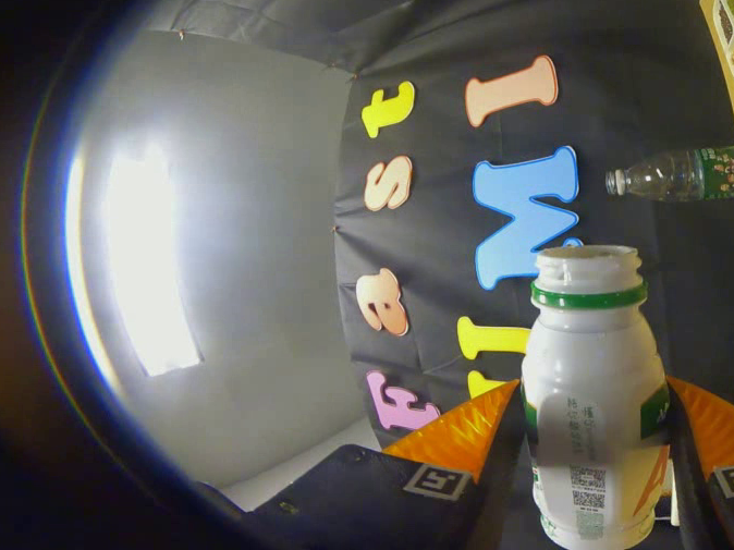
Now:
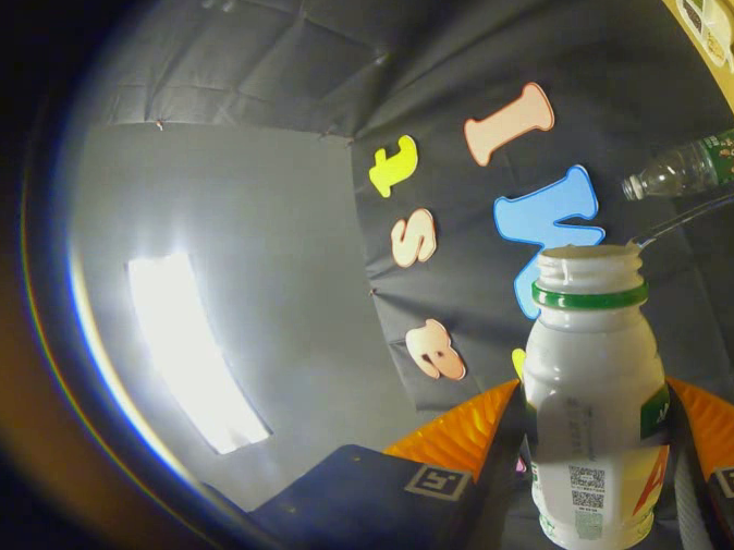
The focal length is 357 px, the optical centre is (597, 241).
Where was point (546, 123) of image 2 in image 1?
[547, 98]
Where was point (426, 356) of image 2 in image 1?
[372, 305]
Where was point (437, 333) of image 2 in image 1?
[388, 284]
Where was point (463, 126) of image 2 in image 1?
[465, 84]
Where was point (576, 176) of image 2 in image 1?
[564, 157]
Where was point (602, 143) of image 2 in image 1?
[598, 129]
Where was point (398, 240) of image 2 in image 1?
[372, 182]
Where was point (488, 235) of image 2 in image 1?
[462, 196]
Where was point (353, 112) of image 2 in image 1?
[363, 50]
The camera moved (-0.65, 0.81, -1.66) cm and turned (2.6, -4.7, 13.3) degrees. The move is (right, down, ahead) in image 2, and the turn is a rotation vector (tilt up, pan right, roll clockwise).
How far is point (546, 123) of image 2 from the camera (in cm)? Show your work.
In image 1: (547, 98)
Lens distortion: too large to triangulate
Depth by eye ≈ 83.1 cm
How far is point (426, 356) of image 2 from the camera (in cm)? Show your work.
In image 1: (372, 305)
Lens distortion: too large to triangulate
Depth by eye ≈ 102.7 cm
